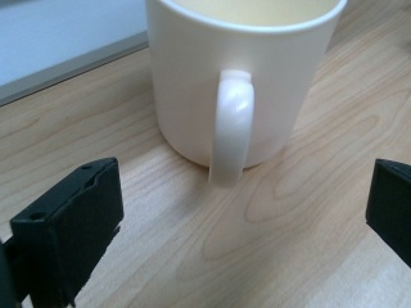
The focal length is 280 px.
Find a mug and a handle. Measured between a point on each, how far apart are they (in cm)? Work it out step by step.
Mug: at (239, 71), depth: about 10.0 cm
Handle: at (230, 126), depth: about 8.8 cm
Offset in the image plane: about 2.1 cm
Depth offset = 10.0 - 8.8 = 1.2 cm
Distance = sqrt(offset in the image plane^2 + depth offset^2) = sqrt(2.1^2 + 1.2^2) = 2.4 cm
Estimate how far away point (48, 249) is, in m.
0.06
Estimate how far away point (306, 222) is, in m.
0.15
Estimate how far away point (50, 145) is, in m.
0.16
